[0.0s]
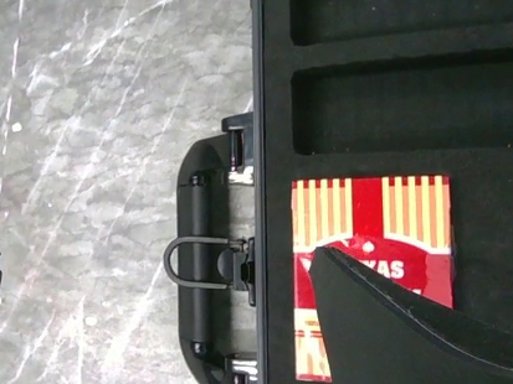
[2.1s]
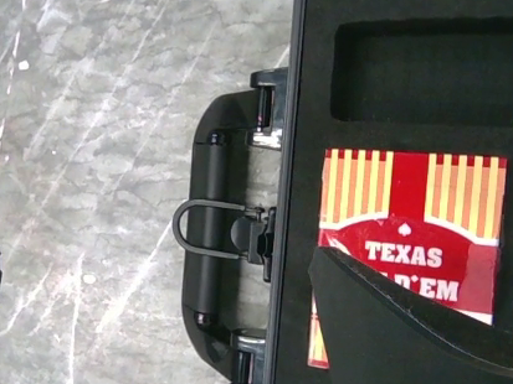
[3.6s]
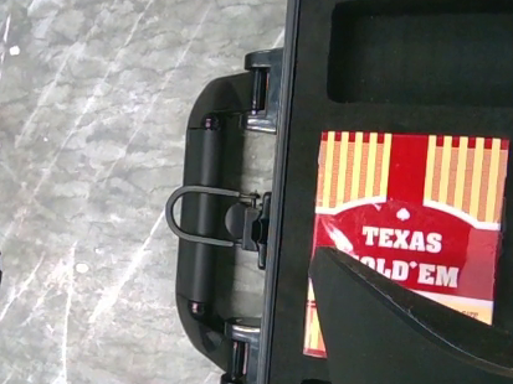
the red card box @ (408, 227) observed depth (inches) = 8.4
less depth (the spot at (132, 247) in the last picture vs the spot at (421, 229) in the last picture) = spot at (421, 229) in the last picture
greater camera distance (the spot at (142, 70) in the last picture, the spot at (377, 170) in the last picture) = spot at (142, 70) in the last picture
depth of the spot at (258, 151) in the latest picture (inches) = 11.2
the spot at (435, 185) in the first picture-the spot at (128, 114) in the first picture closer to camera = spot at (435, 185) in the first picture
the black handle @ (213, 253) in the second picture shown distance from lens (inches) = 10.8
